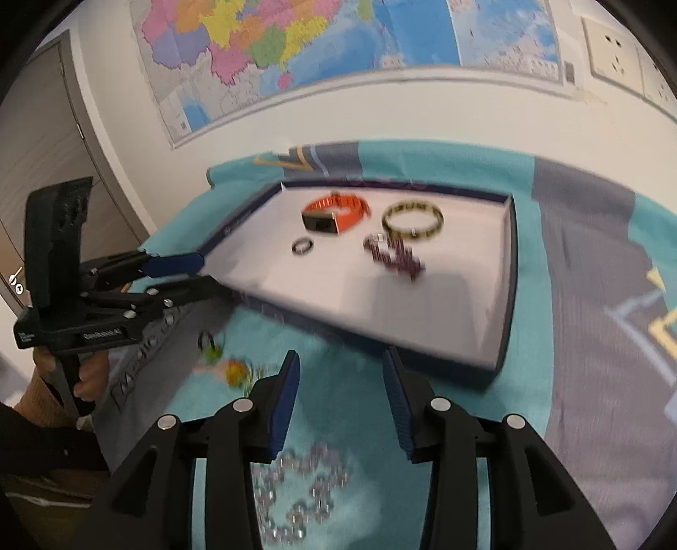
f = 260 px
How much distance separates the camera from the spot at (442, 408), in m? 0.072 m
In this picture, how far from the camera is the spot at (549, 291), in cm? 15.5 cm
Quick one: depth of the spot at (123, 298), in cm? 12.3 cm
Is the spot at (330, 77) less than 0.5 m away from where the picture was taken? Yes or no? Yes
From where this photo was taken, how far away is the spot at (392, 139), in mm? 332 mm
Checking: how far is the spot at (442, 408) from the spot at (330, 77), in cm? 42.6 cm
